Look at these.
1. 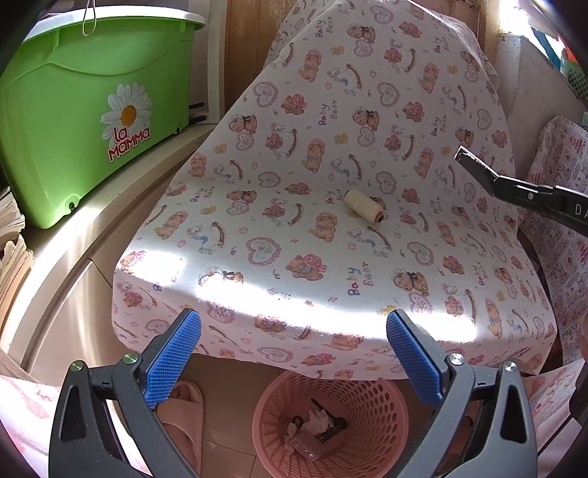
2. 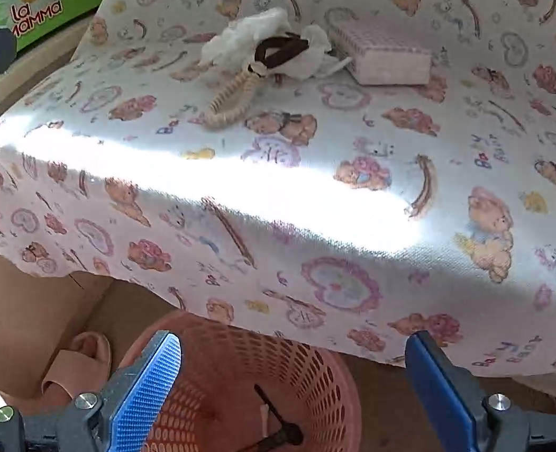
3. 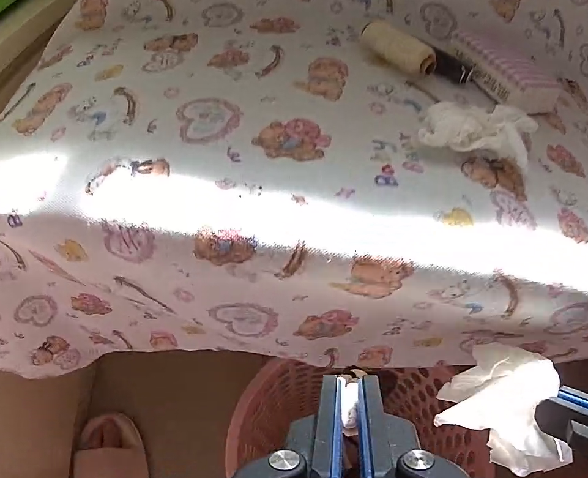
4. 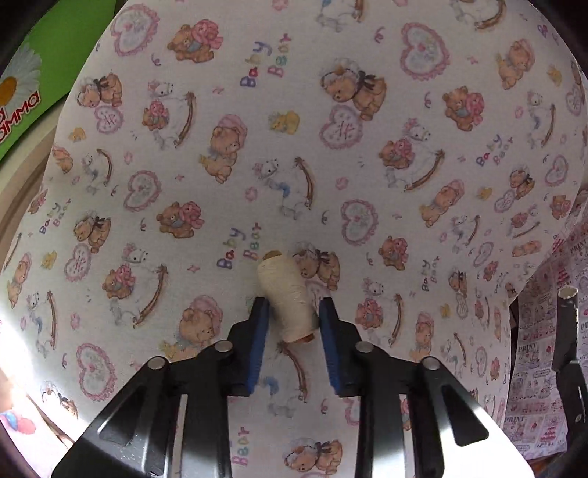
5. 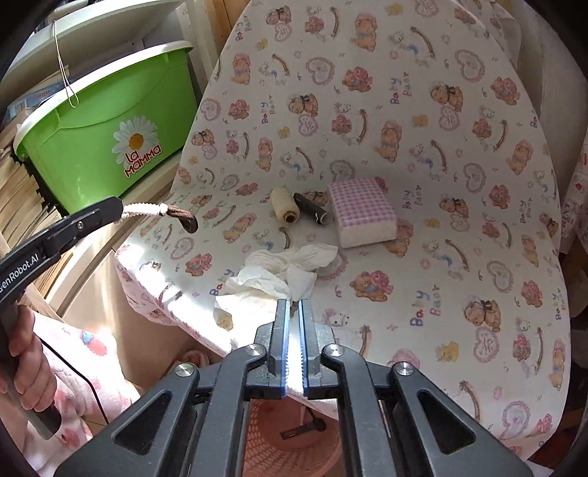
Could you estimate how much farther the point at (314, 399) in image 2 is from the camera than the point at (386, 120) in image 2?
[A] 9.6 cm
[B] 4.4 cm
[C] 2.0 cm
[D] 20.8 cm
D

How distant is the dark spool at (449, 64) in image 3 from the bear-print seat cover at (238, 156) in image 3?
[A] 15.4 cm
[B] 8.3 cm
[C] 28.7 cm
A

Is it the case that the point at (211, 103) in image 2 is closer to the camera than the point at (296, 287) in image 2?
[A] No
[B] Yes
A

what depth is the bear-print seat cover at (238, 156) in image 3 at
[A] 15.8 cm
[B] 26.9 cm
A

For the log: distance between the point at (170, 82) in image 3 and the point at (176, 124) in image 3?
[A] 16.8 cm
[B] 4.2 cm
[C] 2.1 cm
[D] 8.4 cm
B

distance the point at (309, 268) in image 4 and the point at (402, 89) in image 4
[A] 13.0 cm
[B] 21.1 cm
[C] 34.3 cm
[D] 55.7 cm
A

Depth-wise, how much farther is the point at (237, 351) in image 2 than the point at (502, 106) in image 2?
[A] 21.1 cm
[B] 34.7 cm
A

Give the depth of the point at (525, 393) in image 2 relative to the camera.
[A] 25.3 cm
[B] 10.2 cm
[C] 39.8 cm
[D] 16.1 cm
C

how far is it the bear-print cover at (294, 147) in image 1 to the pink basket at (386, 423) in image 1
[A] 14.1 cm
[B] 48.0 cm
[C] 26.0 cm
B

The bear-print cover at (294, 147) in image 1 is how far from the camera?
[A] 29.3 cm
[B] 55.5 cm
A

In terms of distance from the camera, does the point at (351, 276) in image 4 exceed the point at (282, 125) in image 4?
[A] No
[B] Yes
B

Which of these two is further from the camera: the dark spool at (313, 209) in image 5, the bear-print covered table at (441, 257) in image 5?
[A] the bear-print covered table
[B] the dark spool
B

